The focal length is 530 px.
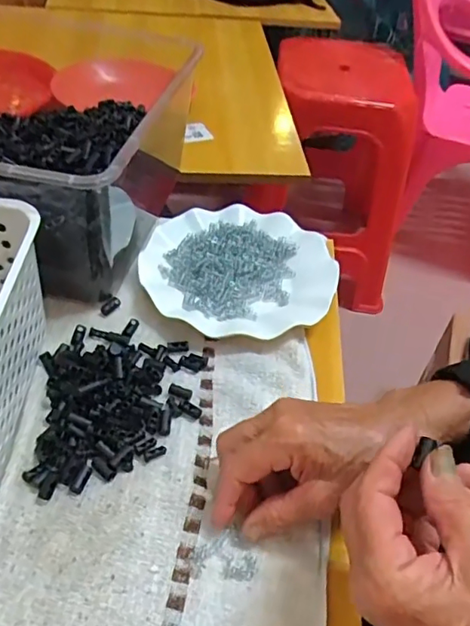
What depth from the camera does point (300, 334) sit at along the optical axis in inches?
18.08

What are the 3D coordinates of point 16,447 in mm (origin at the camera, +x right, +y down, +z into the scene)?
(-151, 94, 370)

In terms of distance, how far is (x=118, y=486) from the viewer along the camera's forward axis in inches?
14.54

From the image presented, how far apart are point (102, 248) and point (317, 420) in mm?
231

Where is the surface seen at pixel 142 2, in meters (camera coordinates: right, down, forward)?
(-0.216, -0.730, 1.287)

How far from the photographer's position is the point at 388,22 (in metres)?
1.601

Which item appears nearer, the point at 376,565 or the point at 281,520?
the point at 376,565

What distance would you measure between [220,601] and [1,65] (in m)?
0.809

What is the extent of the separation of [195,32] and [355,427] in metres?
0.927

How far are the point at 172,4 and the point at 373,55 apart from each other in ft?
1.610

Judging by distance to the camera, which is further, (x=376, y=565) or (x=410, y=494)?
(x=410, y=494)

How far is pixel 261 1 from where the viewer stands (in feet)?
3.981

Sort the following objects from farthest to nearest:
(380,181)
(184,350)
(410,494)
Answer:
(380,181) > (184,350) > (410,494)

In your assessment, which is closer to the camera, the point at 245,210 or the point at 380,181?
the point at 245,210

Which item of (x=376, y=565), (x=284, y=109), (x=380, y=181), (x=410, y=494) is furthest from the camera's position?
(x=380, y=181)

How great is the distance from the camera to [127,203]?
21.65 inches

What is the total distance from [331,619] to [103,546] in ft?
0.489

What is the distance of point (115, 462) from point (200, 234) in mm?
260

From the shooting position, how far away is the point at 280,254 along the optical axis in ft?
1.756

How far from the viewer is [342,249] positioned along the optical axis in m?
1.131

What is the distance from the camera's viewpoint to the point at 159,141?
0.639 m

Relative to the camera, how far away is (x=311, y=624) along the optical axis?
1.025 feet

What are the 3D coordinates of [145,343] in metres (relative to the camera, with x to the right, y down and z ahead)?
(-0.076, 0.027, 0.456)
